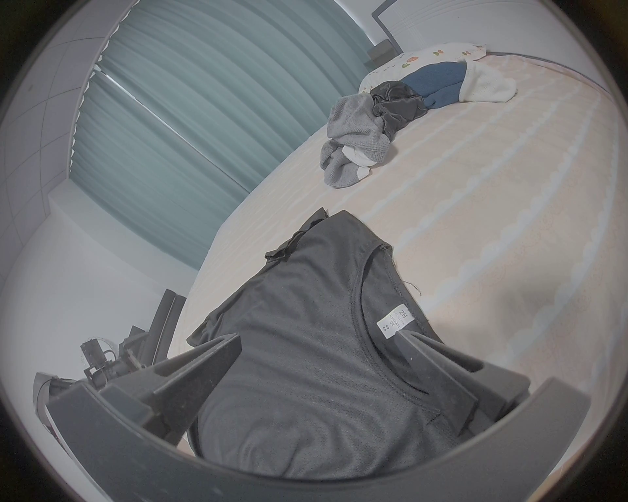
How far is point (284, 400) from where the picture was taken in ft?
0.532

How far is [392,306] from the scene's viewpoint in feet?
0.503

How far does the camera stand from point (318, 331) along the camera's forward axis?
7.53 inches

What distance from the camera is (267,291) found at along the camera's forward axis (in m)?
0.310

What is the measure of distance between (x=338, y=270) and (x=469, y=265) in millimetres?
149

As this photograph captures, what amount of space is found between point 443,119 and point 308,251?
390 mm

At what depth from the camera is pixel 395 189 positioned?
0.236 meters

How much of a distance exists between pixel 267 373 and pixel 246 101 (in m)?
1.657

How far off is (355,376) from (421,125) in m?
0.467

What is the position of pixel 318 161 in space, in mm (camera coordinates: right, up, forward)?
(17, 314, 549)

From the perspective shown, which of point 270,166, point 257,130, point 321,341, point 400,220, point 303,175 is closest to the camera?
point 321,341

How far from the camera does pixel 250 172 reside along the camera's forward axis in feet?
4.747

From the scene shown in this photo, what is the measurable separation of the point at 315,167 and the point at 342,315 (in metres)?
0.495

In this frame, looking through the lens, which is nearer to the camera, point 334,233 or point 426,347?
point 426,347

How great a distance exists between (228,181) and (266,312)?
5.307ft

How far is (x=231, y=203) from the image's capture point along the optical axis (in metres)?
1.643

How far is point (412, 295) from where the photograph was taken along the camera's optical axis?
0.485 feet

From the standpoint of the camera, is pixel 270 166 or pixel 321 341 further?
pixel 270 166

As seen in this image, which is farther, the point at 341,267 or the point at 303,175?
the point at 303,175

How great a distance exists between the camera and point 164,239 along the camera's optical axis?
183.2 cm

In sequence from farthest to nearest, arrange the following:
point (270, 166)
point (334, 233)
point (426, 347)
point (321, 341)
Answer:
1. point (270, 166)
2. point (334, 233)
3. point (321, 341)
4. point (426, 347)

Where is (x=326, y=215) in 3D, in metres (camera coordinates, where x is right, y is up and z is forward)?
(0.025, 0.067, 0.315)

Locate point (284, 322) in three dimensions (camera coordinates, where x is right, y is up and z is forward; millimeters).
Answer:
(-43, -105, 237)
